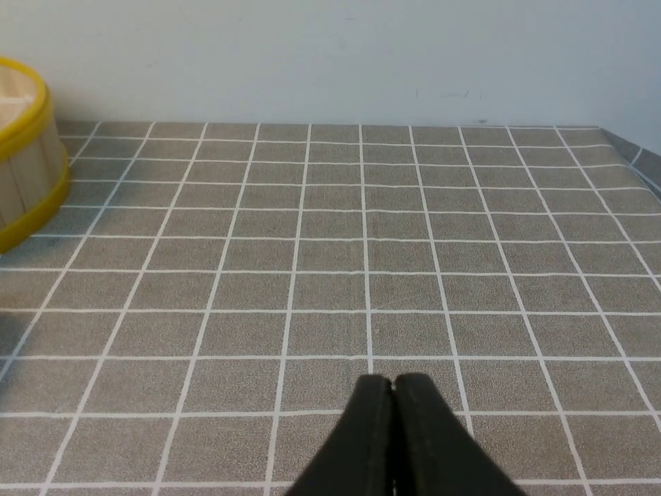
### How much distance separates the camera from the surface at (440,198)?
I'd say 48.4 centimeters.

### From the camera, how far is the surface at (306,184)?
Roughly 49.8 centimeters from the viewpoint.

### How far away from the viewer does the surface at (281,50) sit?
It's about 56.1 centimeters away.

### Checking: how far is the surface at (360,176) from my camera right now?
51.3 centimeters, roughly.

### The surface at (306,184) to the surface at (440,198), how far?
Best guess: 10.6 centimeters.

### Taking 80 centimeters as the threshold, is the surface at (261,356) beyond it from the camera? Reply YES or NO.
NO.

